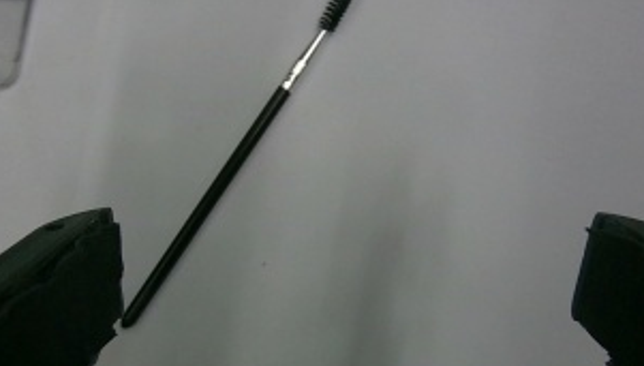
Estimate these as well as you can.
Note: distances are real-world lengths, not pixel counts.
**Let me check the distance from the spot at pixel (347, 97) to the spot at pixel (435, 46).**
Approximately 4.1 centimetres.

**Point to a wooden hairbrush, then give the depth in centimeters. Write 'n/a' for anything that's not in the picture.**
n/a

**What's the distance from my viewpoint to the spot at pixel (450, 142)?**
Approximately 18.8 centimetres.

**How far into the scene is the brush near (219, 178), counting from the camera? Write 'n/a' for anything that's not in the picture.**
Approximately 18.8 centimetres.

